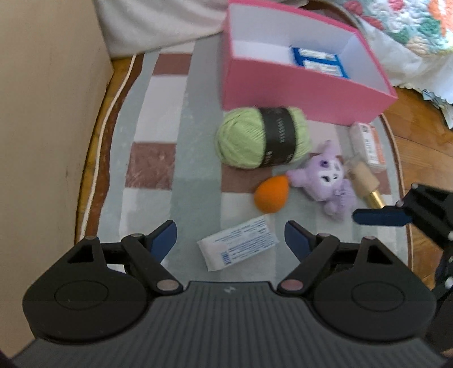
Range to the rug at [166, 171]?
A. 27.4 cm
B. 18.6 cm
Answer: A
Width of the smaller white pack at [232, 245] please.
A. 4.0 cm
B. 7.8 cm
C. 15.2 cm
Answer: A
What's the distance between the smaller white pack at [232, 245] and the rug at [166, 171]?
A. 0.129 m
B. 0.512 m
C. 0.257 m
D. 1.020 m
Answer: A
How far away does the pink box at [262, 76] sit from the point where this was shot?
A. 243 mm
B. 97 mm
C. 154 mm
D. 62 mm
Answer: A
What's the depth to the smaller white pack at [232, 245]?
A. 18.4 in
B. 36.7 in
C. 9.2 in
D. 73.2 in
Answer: C
